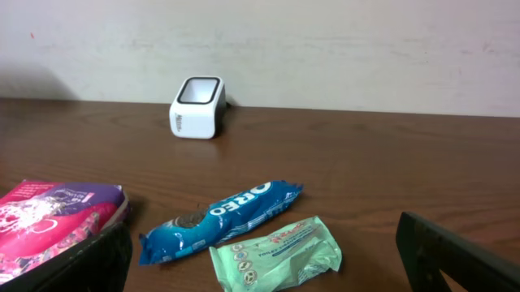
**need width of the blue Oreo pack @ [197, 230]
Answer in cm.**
4.2 cm

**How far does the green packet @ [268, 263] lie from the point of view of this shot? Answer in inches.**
9.2 in

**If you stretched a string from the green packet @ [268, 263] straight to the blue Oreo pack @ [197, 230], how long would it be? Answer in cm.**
8.3 cm

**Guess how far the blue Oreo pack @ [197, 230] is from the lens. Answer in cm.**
27.3 cm

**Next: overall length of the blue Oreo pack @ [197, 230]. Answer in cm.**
18.7 cm

